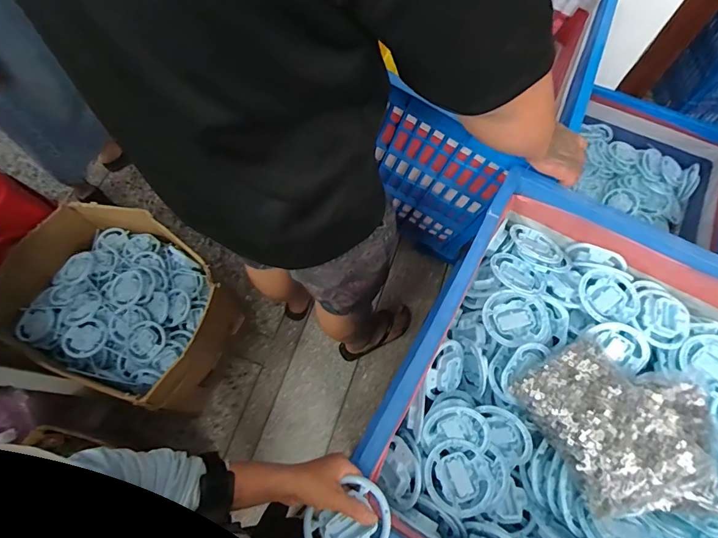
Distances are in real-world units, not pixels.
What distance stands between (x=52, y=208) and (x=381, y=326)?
1.009 metres

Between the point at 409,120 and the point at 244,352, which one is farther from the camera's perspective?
the point at 244,352

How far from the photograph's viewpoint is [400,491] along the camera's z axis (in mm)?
616

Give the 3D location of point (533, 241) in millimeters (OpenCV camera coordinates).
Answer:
(333, -52, 782)

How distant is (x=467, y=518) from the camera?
24.18 inches

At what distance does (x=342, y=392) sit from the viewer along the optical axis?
1336 millimetres

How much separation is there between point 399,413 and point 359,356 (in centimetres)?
80.3

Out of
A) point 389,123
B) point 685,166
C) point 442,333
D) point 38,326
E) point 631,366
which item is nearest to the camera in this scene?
point 442,333

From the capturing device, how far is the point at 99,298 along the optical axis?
3.510 ft

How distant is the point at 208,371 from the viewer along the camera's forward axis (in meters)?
1.114

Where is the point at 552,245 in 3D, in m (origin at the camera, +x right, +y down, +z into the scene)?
(0.367, -0.045, 0.778)

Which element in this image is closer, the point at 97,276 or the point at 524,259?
the point at 524,259

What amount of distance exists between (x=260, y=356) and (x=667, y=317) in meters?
1.111

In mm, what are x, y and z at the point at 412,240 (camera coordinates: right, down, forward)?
(196, -105, 1508)

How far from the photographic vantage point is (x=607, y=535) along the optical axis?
0.573 meters

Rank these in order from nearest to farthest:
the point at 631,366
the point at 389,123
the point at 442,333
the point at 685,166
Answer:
the point at 442,333
the point at 631,366
the point at 389,123
the point at 685,166

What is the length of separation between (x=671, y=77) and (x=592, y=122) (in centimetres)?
70.1

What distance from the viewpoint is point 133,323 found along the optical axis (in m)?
1.027

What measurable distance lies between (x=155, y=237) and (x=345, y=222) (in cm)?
82.4

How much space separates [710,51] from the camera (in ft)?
4.942

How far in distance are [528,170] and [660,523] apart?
57.2 cm

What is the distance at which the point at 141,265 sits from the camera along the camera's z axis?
1.124m
